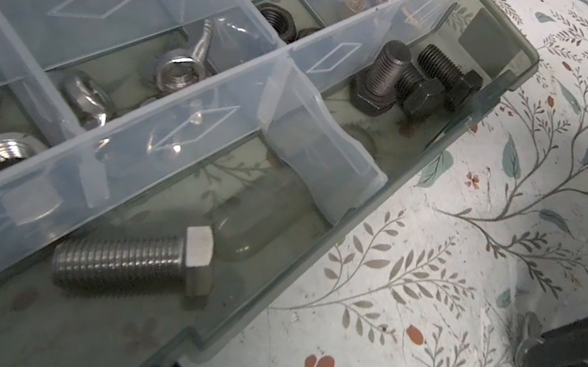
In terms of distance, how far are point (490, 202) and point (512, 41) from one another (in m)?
0.091

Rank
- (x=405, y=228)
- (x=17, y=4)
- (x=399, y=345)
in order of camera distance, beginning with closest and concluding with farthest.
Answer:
(x=17, y=4) → (x=399, y=345) → (x=405, y=228)

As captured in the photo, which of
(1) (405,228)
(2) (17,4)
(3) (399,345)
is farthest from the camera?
(1) (405,228)

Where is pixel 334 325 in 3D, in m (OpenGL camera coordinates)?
(0.019, -0.056, -0.194)

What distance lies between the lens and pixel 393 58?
0.206m

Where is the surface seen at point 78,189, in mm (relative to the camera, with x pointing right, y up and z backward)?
(-65, -1, -159)

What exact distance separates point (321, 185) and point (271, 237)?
0.030 metres

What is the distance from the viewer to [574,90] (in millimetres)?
301

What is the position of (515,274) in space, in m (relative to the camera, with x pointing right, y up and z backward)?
(0.122, -0.047, -0.225)

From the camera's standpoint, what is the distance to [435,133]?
24.6 cm

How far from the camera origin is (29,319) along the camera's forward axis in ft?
0.569

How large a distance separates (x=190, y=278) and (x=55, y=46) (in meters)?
0.105

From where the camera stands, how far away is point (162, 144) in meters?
0.169

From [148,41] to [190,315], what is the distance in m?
0.121

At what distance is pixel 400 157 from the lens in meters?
0.234

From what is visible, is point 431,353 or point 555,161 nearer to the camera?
point 431,353

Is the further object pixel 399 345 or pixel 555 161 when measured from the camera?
pixel 555 161

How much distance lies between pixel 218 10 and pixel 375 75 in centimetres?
8.0

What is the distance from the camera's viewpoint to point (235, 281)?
0.191 m

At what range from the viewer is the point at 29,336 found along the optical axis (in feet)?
0.564

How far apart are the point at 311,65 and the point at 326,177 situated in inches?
1.88

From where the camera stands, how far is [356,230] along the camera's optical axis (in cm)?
21.3

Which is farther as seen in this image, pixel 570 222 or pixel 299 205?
pixel 570 222
